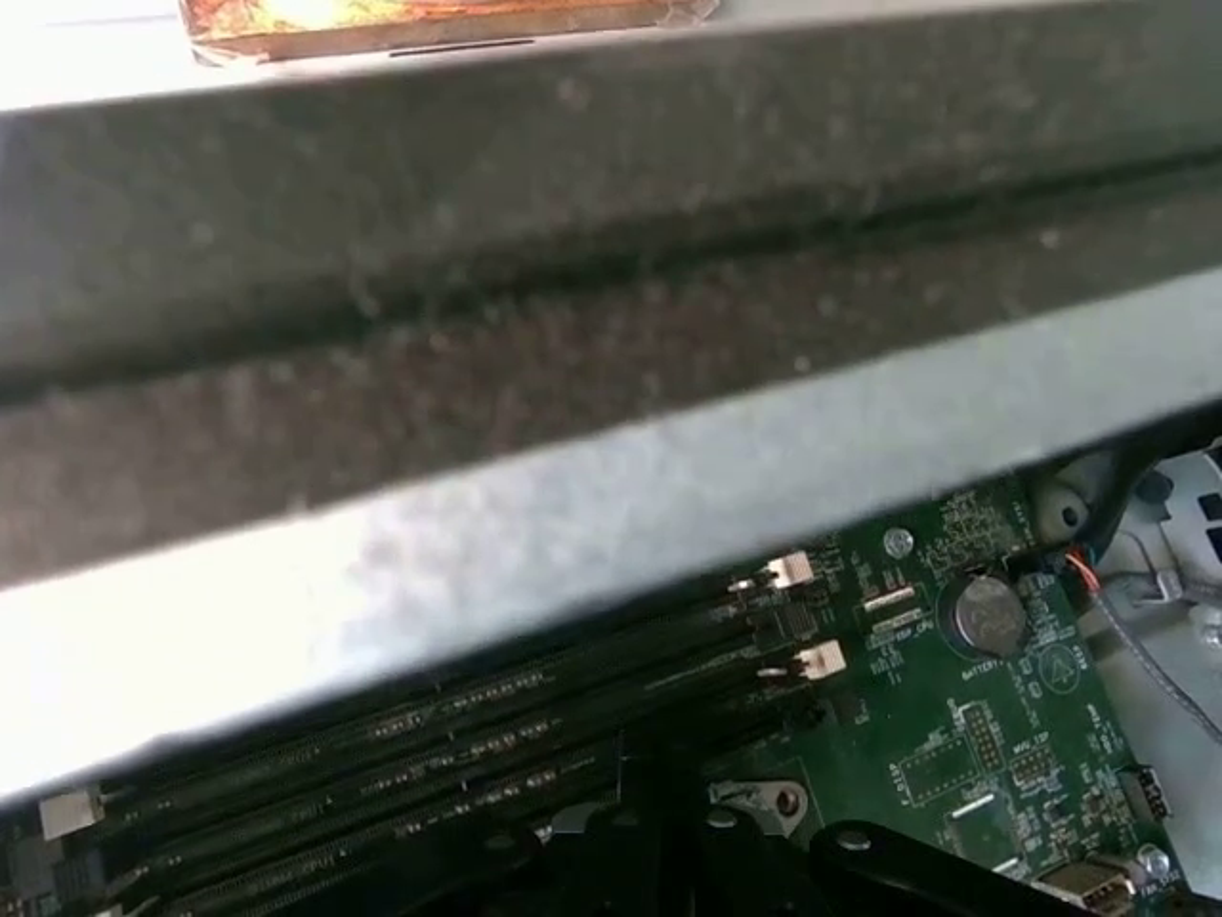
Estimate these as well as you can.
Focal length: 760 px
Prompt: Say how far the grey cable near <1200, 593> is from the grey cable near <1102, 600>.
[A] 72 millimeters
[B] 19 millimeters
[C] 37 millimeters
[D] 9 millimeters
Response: [A]

